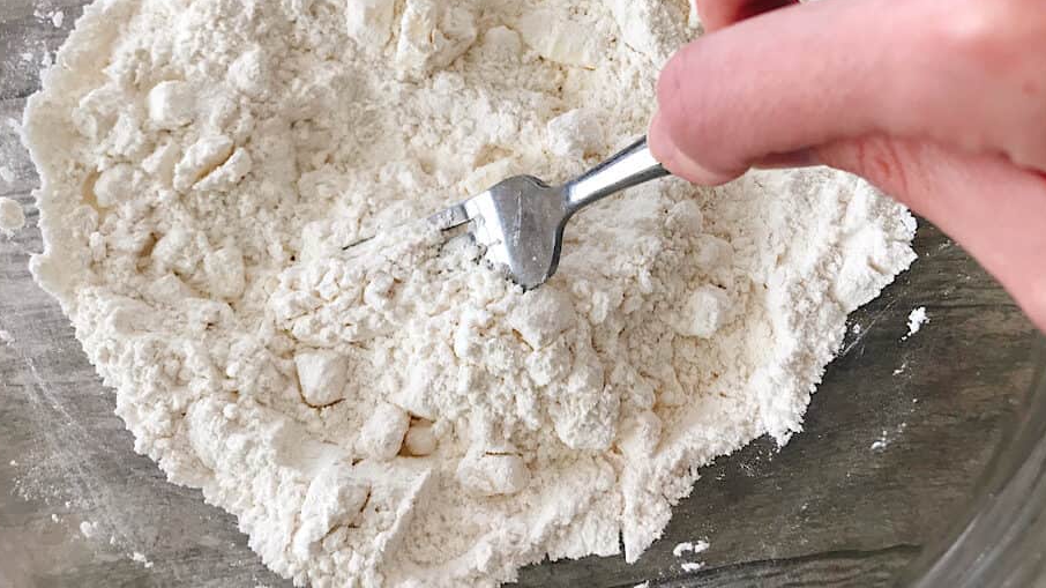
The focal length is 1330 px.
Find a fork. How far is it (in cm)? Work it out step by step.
Location: (543, 211)
Endpoints: (441, 231), (659, 162)
Span in pixels = √((659 − 441)² + (231 − 162)²) = 229 px
Physical span ≈ 5.6 cm
Distance = focal length × physical span / span in pixels = 1330 × 5.6 / 229 = 32.5 cm
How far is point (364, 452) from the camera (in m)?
0.33
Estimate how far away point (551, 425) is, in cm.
32.7
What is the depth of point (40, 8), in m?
0.36
